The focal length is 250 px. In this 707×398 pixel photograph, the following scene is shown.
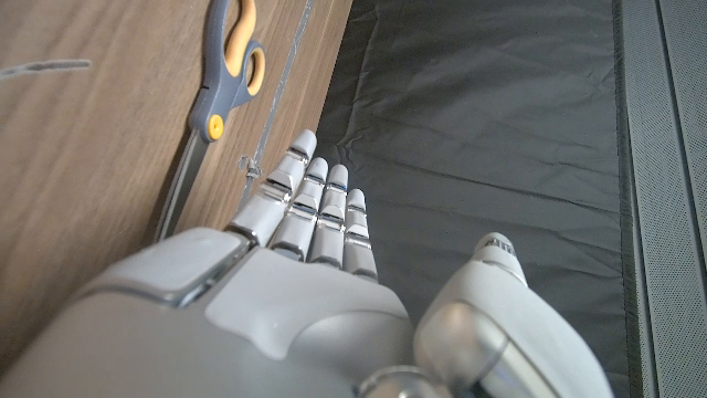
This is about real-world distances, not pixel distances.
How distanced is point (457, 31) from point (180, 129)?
0.790m

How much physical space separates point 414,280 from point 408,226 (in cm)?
11.3

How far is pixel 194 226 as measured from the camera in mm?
200

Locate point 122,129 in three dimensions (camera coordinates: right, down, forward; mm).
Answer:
(-119, -36, 123)

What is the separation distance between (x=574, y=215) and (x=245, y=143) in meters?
0.764

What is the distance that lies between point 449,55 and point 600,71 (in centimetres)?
46.0

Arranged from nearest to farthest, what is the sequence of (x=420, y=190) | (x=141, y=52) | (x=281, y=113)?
(x=141, y=52)
(x=281, y=113)
(x=420, y=190)

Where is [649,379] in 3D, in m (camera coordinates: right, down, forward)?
(0.653, 0.356, 0.551)

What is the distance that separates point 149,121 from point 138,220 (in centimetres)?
5.4

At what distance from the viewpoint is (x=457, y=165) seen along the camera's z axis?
61.7cm

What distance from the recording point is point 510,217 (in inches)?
23.69

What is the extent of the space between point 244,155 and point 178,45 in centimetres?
11.7

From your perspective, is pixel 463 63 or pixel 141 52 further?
pixel 463 63

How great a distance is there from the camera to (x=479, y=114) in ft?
2.150

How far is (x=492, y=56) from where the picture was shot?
695mm

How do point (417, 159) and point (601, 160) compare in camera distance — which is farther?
point (601, 160)

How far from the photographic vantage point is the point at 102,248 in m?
0.126

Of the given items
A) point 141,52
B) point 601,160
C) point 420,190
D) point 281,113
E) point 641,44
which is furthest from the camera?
point 641,44

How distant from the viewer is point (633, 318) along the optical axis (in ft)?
1.896

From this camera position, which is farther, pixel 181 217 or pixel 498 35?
pixel 498 35

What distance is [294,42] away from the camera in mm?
327

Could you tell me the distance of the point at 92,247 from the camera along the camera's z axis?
12.1 cm

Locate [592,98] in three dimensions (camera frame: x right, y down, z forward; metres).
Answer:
(0.670, -0.287, 0.700)
